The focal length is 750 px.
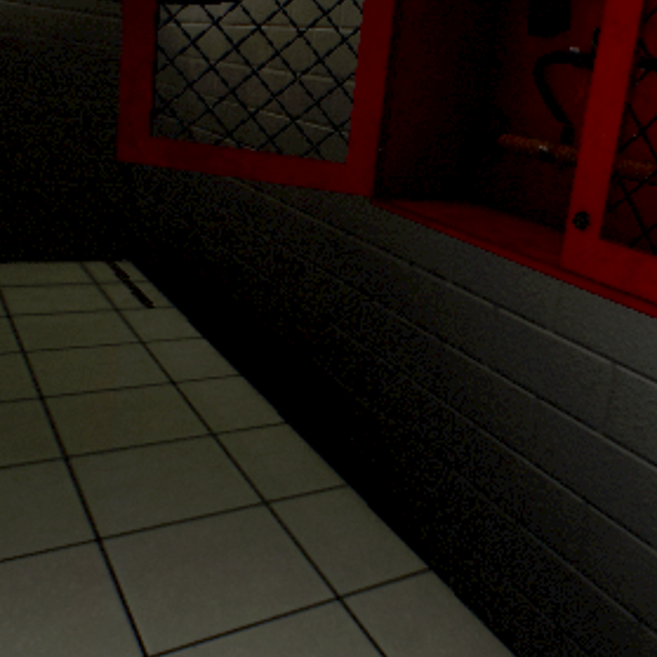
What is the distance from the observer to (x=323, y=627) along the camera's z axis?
78.8 inches

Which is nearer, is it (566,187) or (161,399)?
(566,187)

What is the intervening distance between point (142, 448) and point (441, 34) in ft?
5.88

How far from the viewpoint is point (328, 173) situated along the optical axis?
1789 mm

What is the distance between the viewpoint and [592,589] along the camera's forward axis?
1675 mm

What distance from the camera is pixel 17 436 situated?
2.82 metres

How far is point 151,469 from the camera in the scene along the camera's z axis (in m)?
2.67

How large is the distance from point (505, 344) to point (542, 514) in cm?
42

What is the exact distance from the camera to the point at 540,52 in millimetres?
1659

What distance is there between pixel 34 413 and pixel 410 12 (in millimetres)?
2094

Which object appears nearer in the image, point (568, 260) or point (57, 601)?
point (568, 260)

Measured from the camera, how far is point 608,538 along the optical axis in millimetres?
1617

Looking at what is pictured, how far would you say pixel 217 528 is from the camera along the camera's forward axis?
2.38 metres

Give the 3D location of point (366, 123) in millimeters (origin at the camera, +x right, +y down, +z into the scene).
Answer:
(95, -485, 1734)

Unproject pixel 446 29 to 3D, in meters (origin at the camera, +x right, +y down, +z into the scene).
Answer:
(0.29, -0.72, 1.73)

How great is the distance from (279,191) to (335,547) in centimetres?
140

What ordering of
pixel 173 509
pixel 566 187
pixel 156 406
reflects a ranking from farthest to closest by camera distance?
pixel 156 406 > pixel 173 509 > pixel 566 187

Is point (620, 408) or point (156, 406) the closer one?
point (620, 408)

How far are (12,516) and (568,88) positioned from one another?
6.39 ft

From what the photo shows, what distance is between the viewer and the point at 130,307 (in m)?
4.24

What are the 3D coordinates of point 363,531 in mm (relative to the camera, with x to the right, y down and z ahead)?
(126, 617, 2408)

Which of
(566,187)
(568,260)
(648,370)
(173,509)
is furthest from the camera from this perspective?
(173,509)

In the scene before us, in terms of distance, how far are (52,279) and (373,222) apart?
2782 millimetres
